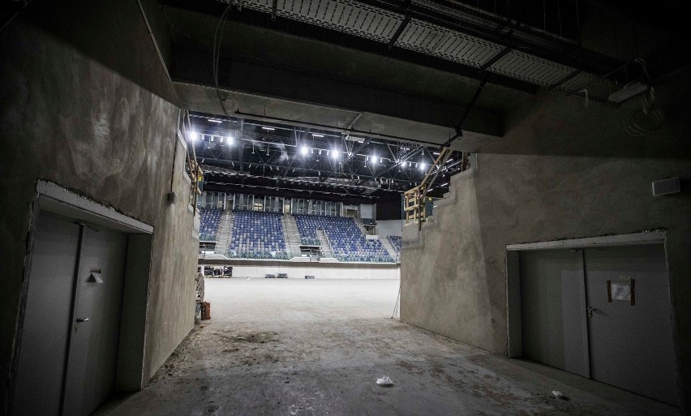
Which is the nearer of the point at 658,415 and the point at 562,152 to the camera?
the point at 658,415

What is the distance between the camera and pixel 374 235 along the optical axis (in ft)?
104

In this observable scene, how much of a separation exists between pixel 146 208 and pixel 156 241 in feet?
1.79

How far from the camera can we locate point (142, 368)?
3584 millimetres

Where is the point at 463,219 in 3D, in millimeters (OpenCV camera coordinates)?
(2181, 210, 6137)

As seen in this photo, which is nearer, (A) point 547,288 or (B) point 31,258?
(B) point 31,258

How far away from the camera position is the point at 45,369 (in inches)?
91.6

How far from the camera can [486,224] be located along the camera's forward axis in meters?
5.60

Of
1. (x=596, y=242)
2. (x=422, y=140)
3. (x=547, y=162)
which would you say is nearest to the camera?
(x=596, y=242)

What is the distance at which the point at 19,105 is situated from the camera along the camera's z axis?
5.09 ft

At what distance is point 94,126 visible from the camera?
7.48 ft

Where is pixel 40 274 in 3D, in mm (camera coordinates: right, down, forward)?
(-2075, 453, 2262)

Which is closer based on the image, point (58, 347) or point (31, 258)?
point (31, 258)

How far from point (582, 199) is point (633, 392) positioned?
226 cm

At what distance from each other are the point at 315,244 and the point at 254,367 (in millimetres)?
23905

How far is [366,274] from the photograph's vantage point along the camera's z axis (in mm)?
26875

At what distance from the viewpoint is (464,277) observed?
6.00 meters

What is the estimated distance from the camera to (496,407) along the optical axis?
336cm

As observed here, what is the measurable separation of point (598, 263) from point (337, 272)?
895 inches

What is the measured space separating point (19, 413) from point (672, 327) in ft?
17.5

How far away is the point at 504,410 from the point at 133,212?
160 inches

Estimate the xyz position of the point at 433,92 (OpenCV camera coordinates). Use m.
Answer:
(1.39, -1.83, 5.24)

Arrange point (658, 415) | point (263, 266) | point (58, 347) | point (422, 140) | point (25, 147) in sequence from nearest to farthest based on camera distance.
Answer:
1. point (25, 147)
2. point (58, 347)
3. point (658, 415)
4. point (422, 140)
5. point (263, 266)
